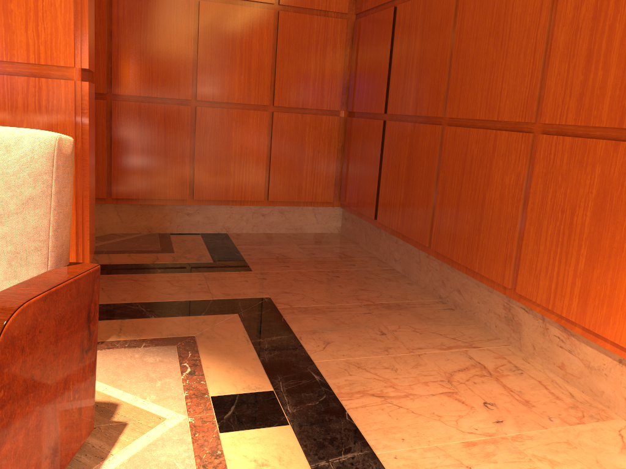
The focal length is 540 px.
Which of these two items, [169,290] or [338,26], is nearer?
[169,290]

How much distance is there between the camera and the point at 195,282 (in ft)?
10.8

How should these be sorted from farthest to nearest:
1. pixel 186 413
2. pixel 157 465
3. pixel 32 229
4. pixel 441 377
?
1. pixel 441 377
2. pixel 186 413
3. pixel 157 465
4. pixel 32 229

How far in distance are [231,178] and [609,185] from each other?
3.02 m

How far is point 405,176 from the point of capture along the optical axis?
366 centimetres

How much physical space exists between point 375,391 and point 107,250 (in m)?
2.44

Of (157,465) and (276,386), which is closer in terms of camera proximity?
(157,465)

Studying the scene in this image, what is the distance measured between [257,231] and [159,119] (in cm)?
124

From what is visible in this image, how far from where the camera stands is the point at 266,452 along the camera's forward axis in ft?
5.63

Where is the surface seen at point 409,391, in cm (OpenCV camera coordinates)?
(39, 71, 217)

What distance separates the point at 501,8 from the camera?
8.89ft

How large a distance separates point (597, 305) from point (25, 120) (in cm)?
230

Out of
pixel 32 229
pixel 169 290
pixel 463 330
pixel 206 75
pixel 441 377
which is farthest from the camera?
pixel 206 75

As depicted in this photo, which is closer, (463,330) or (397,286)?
(463,330)

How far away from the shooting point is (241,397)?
2.03 meters

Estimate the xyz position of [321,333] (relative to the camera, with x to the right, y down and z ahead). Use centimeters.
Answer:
(4, 60, 267)

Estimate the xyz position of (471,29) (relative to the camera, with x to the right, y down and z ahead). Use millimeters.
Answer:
(862, -1001, 2956)

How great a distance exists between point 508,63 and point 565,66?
0.39 metres

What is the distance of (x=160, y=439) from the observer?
1.74 meters

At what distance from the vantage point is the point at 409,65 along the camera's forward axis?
3.62 metres

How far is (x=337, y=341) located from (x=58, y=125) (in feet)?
5.03

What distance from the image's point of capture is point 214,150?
174 inches

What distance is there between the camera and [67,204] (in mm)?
1586
